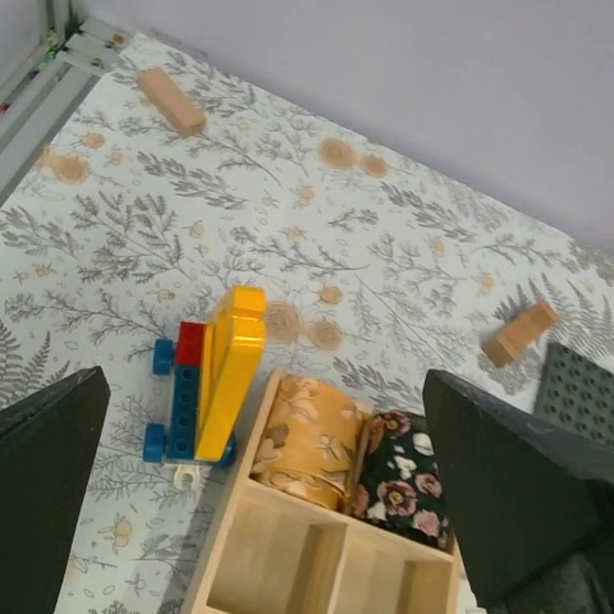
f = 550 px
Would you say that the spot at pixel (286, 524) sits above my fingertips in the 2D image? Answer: no
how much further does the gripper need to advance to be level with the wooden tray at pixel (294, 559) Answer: ~1.3 inches
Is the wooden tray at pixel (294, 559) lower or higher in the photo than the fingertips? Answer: lower
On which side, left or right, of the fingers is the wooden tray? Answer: right
